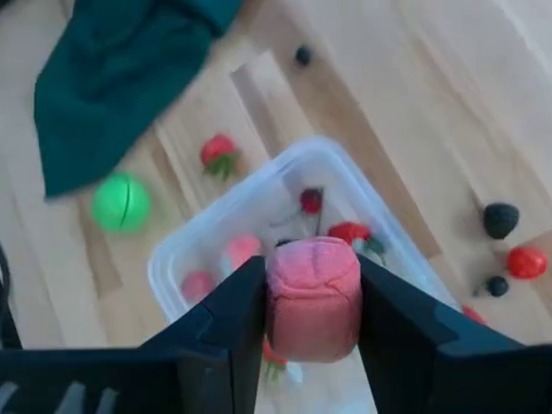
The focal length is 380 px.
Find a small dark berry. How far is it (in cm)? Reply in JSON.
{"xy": [304, 55], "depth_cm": 32.6}
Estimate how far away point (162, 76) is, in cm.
35.3
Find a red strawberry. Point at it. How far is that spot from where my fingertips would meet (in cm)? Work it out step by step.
Where the fingertips would meet: pixel (310, 273), depth ≈ 10.9 cm
Red strawberry: pixel (219, 153), depth ≈ 32.9 cm
Forward = object depth − fingertip depth = 32.9 − 10.9 = 22.0 cm
Right of the fingertips ≈ -5.9 cm
Down from the fingertips ≈ -6.8 cm
Total distance = √(forward² + right² + down²) = √(22.0² + (-5.9)² + (-6.8)²) = 23.8 cm
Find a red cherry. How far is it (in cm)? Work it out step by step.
Pixel: (526, 259)
Opposite edges: (527, 246), (527, 278)
Apparent size = 278 − 246 = 32 px
Physical size ≈ 2.3 cm
Depth = focal length × physical size / apparent size = 380 × 2.3 / 32 = 27.3 cm
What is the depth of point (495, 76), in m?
0.29
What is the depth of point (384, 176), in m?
0.30
